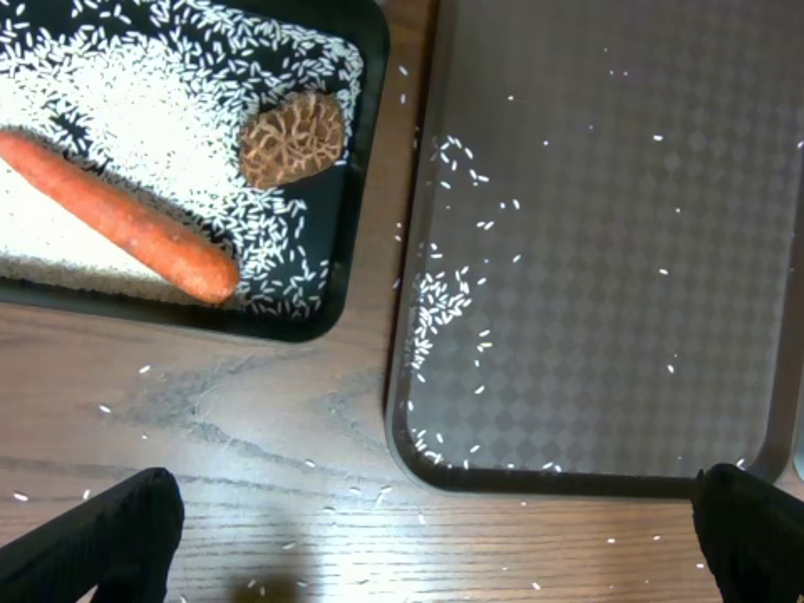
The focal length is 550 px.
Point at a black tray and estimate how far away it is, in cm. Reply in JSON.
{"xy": [639, 310], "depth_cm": 36.8}
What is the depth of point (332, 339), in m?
0.323
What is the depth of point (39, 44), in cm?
27.8
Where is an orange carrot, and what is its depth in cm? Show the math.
Pixel: (180, 257)
Edge pixels: (99, 231), (125, 193)
Span in pixels = √((125 − 99)² + (231 − 193)²) = 46 px
Physical span ≈ 2.3 cm
Depth = focal length × physical span / span in pixels = 550 × 2.3 / 46 = 27.5 cm
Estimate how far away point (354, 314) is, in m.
0.326
